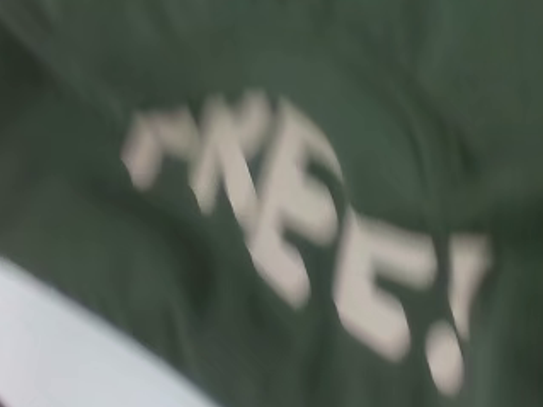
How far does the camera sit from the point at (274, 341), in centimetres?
33.5 centimetres
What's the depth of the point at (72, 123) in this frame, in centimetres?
44.3 centimetres
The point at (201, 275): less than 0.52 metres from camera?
yes
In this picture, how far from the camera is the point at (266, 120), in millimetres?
341 millimetres
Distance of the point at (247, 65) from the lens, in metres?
0.352 metres
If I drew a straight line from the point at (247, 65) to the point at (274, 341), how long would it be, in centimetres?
9.3 centimetres
